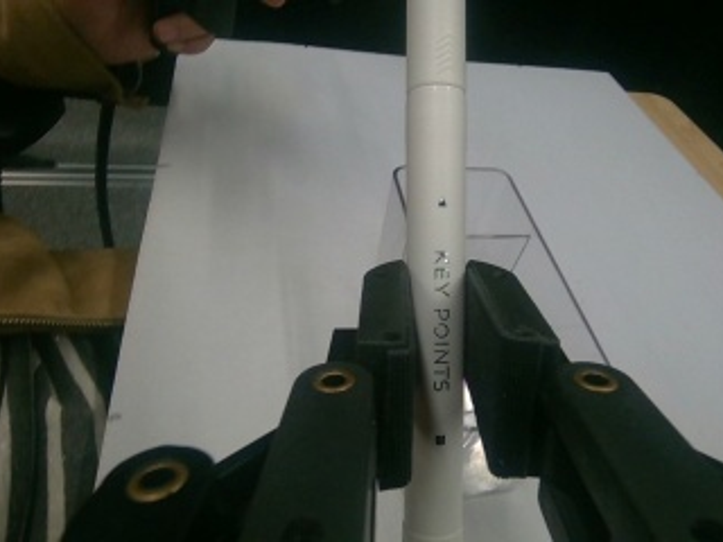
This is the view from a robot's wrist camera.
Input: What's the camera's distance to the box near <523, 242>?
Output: 23 cm
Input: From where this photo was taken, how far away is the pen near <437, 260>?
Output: 10 cm
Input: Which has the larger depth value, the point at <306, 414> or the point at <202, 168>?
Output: the point at <202, 168>
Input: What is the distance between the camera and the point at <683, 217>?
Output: 42 cm
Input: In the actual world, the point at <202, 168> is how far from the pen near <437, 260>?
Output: 31 cm
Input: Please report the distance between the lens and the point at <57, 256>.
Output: 42 cm
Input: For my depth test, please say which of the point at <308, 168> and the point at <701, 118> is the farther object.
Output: the point at <701, 118>
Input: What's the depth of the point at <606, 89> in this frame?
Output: 57 cm
